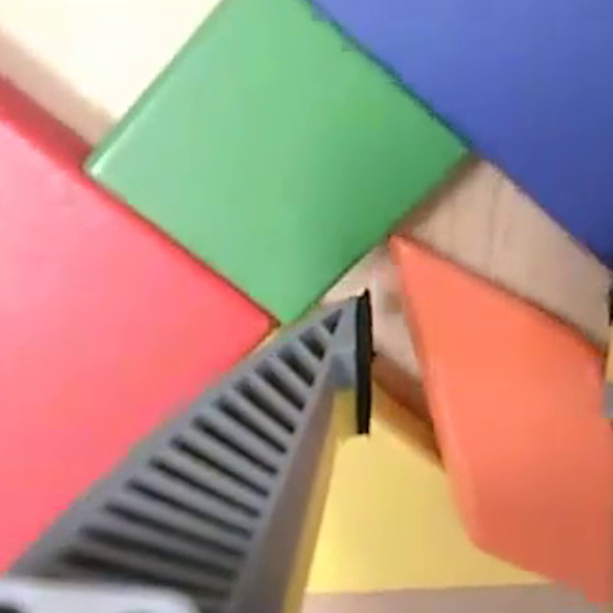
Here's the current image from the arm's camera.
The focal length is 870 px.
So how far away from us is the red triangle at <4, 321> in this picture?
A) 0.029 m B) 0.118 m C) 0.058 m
B)

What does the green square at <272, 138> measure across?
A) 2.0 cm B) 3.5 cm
B)

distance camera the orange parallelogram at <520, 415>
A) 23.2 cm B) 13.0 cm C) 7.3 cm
B)

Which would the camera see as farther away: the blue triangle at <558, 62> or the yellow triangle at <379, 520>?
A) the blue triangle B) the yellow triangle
B)

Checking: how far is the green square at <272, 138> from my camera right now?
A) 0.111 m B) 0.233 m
A)

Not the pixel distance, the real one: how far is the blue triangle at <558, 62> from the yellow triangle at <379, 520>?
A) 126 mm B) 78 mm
B)

